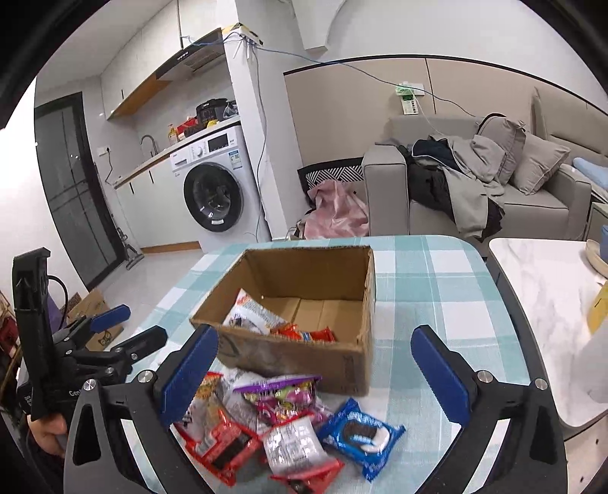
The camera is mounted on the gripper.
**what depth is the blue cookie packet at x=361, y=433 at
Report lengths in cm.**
16.9

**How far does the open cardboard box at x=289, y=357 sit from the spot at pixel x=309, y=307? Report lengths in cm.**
15.4

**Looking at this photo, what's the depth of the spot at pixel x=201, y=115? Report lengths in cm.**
141.3

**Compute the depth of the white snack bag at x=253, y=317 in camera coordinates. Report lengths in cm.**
27.8

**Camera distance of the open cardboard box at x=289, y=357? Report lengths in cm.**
20.9

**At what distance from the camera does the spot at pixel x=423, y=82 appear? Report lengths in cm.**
115.7

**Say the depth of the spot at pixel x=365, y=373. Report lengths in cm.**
19.3

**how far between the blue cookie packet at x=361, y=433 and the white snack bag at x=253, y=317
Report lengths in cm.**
18.4

